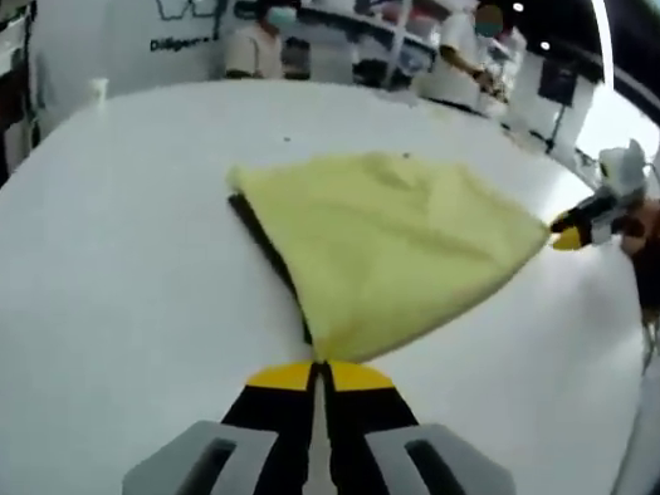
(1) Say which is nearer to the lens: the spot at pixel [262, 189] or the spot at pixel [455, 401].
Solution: the spot at pixel [455, 401]
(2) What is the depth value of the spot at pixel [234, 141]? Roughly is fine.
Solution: 32 centimeters
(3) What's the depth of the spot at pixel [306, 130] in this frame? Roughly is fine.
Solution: 39 centimeters
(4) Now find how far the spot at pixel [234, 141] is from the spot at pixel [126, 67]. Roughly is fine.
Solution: 224 centimeters
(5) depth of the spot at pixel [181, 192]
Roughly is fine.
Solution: 22 centimeters
